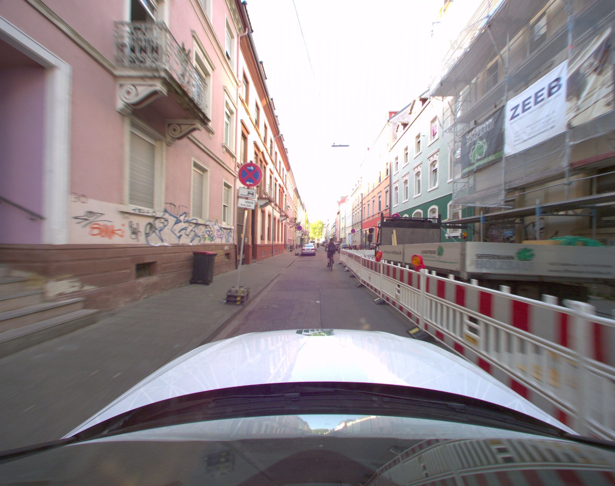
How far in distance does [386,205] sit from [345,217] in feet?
104

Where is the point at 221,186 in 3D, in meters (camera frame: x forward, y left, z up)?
(9.79, 3.86, 2.29)

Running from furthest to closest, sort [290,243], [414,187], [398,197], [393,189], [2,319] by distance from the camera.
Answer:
[290,243], [393,189], [398,197], [414,187], [2,319]

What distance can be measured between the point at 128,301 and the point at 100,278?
0.81 m

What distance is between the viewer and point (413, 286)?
13.6ft

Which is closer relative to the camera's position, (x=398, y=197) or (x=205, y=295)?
(x=205, y=295)

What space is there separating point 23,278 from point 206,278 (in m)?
3.99

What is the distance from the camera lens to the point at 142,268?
18.4 ft

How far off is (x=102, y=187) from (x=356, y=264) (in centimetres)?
790

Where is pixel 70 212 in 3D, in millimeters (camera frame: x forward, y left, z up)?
(3737, 3919, 469)

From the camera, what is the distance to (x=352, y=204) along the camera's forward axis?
48.0m

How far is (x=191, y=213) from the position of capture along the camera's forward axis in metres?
7.38

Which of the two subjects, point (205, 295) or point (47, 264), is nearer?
point (47, 264)

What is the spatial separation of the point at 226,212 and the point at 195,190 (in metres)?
2.97

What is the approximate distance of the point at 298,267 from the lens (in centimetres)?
1399

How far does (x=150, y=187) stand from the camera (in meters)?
5.80

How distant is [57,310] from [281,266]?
35.5ft

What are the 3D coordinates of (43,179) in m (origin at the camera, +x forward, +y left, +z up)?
(3.57, 4.16, 0.95)

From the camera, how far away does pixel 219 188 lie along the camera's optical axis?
961 cm

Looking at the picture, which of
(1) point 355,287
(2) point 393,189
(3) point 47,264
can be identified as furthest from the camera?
(2) point 393,189

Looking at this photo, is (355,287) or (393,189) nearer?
(355,287)

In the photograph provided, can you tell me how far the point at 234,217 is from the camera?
37.4 feet

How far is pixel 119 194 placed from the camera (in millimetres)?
4672
